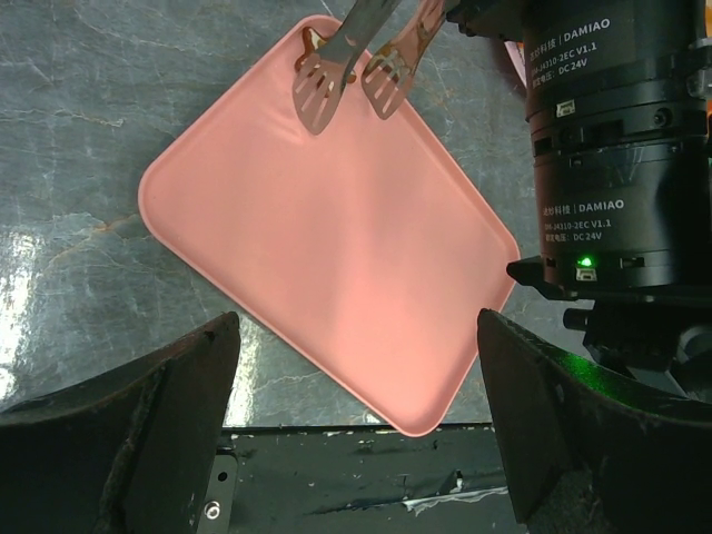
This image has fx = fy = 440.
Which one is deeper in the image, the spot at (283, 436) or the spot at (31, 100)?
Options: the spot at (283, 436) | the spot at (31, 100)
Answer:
the spot at (283, 436)
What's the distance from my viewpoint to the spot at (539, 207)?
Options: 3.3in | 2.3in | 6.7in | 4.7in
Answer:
6.7in
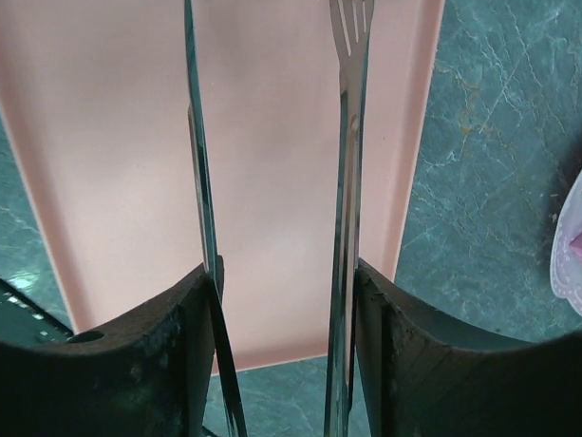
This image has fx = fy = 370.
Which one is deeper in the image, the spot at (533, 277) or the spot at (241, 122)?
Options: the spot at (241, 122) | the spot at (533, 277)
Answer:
the spot at (533, 277)
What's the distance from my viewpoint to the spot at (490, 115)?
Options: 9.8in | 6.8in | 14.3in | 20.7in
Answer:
9.8in
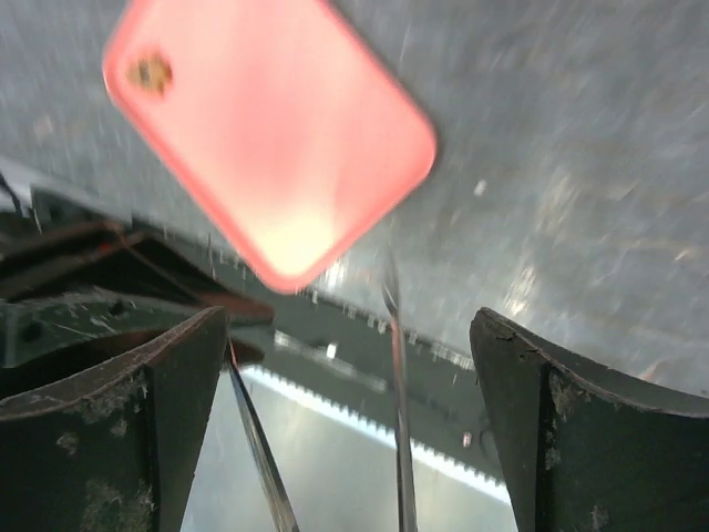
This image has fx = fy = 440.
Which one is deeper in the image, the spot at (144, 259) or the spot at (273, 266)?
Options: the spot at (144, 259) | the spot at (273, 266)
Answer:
the spot at (273, 266)
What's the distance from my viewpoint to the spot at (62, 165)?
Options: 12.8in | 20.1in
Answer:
20.1in
